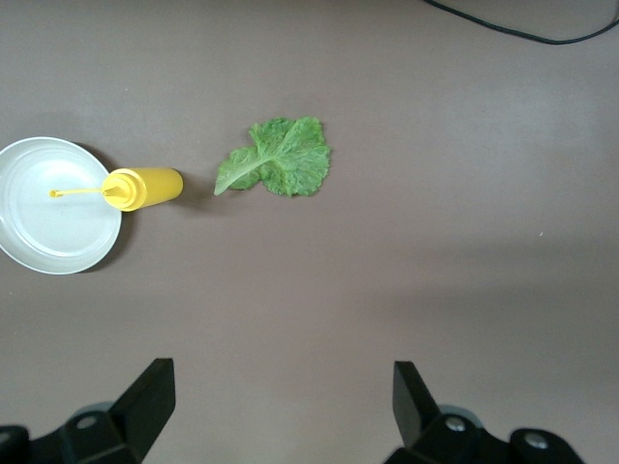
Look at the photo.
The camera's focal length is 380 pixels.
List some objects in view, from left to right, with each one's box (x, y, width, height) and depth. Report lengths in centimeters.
white plate: [0, 137, 122, 138]; 55.6 cm
yellow squeeze bottle: [102, 168, 81, 44]; 40.1 cm
green lettuce leaf: [215, 117, 116, 79]; 52.5 cm

